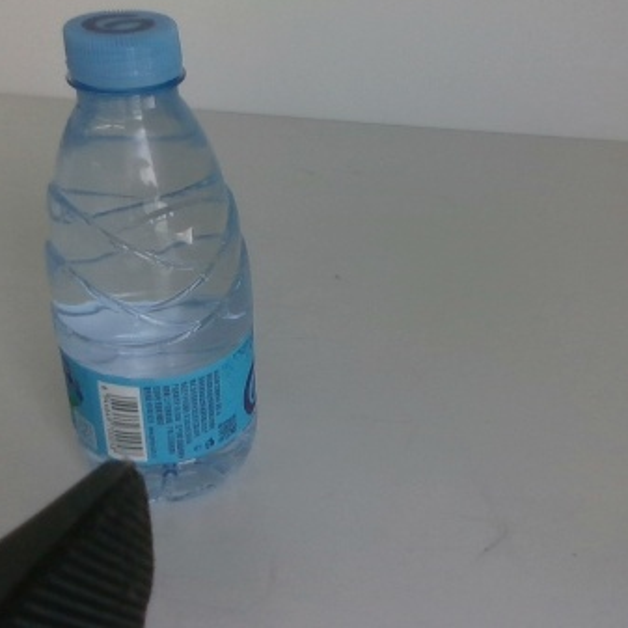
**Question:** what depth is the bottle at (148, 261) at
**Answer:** 25.0 centimeters

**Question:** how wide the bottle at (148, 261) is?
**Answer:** 6.1 centimeters

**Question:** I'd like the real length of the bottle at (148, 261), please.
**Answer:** 16.2 centimeters

